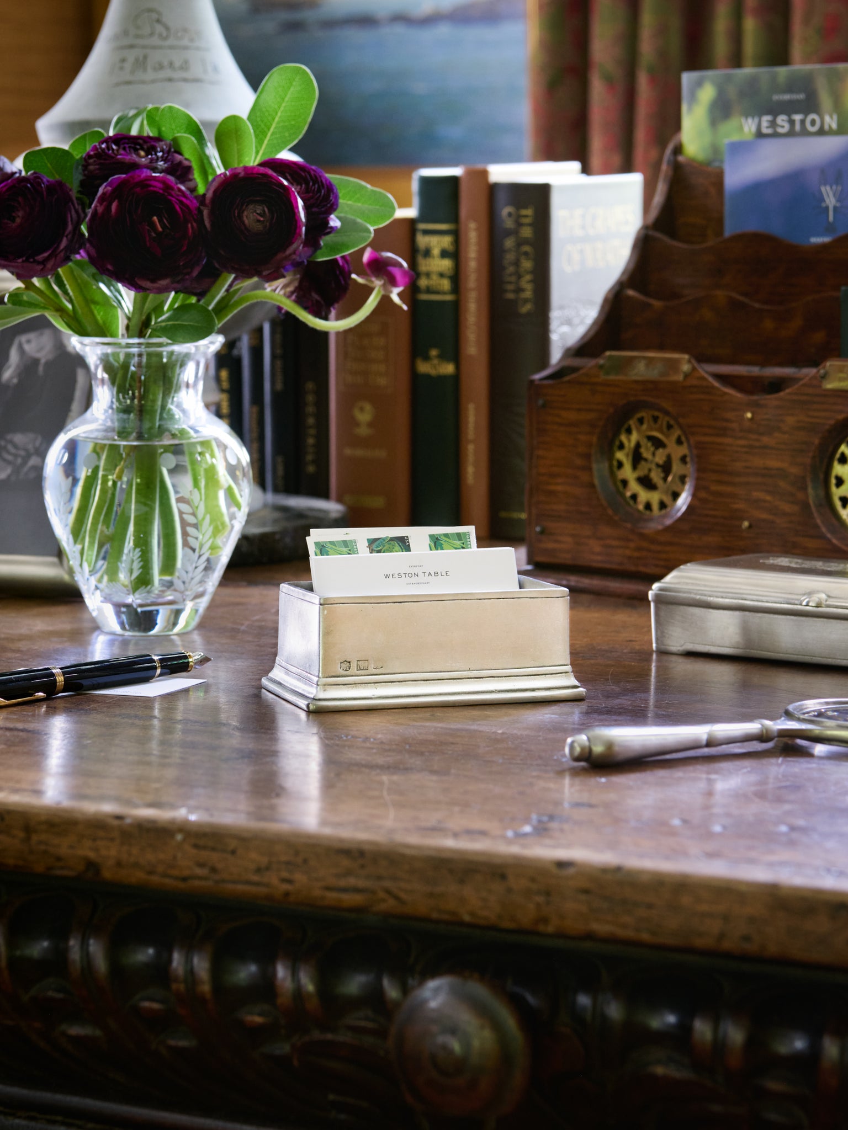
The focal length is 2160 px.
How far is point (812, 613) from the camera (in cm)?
97.8
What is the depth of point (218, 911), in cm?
85.5
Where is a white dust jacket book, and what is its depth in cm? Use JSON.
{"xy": [588, 248], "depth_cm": 127.4}
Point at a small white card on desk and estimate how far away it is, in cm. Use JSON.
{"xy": [415, 573], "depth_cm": 93.0}
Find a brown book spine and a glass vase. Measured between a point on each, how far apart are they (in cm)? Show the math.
Brown book spine: at (473, 348), depth ~ 125.7 cm
Glass vase: at (146, 486), depth ~ 102.7 cm
Offset across the image ~ 18.3 cm
Depth offset = 125.7 - 102.7 = 23.0 cm
Straight-line distance = sqrt(offset across the image**2 + depth offset**2) = sqrt(18.3**2 + 23.0**2) = 29.4 cm
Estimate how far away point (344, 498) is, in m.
1.30
